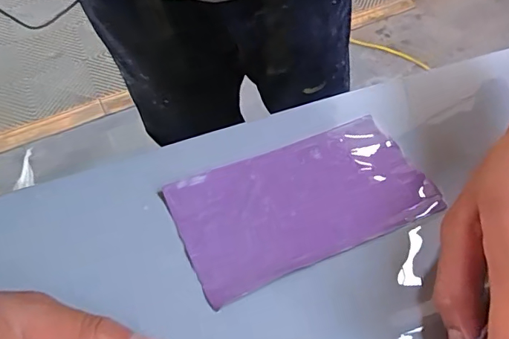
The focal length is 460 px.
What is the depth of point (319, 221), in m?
0.261
